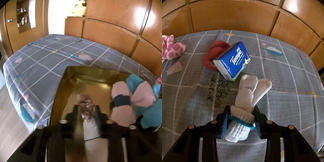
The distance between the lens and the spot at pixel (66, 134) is 63 mm.
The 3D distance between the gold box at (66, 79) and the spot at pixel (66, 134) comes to 165 mm.
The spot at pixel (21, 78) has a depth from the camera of 230 mm.
